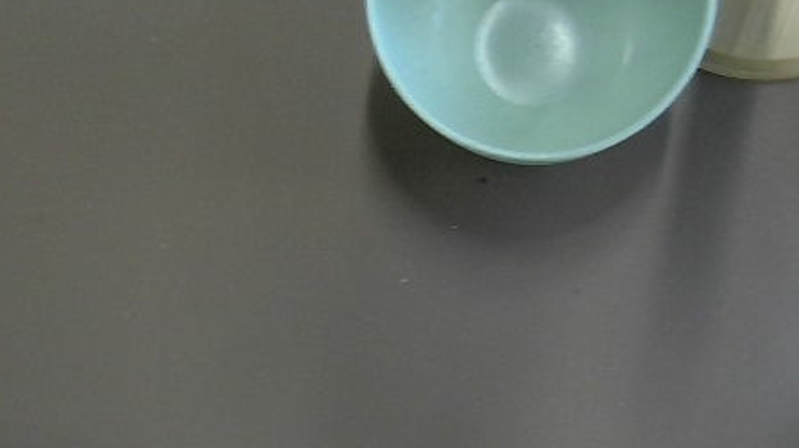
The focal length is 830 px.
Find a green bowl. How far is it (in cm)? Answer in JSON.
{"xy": [536, 38], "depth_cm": 37.1}
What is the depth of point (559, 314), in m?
0.371
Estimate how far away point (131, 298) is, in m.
0.389
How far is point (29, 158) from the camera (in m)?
0.398
